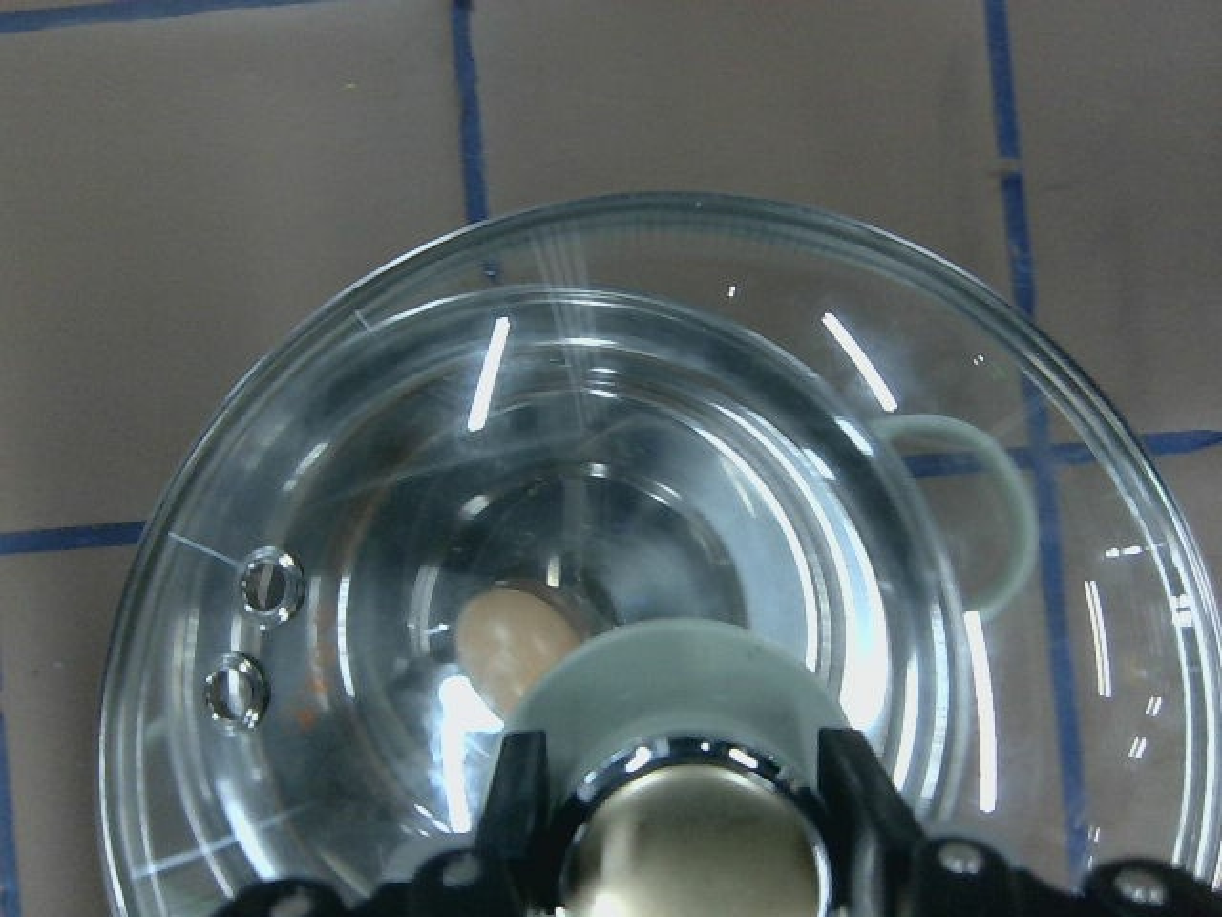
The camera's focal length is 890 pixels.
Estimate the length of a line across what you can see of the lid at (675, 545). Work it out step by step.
Real size ≈ 23.2 cm
Endpoints: (136, 564), (1184, 529)
Apparent size = sqrt((1184 - 136)^2 + (564 - 529)^2) = 1049 px
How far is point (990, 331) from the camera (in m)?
0.206
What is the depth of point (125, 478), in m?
0.401
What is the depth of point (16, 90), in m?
0.404
